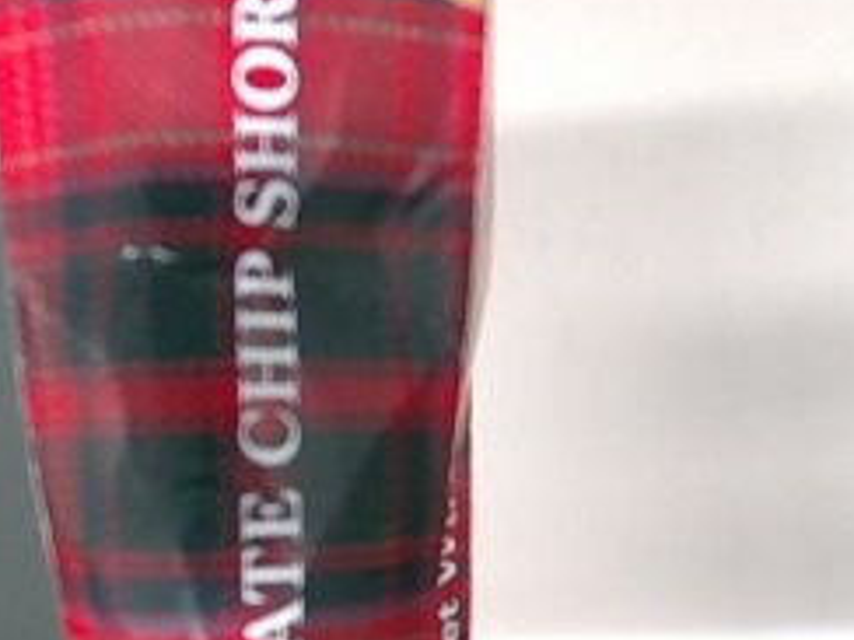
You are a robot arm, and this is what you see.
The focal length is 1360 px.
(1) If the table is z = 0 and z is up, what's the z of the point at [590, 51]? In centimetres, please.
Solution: Its height is 0.0 centimeters.
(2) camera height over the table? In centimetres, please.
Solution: It's 37.6 centimeters up.
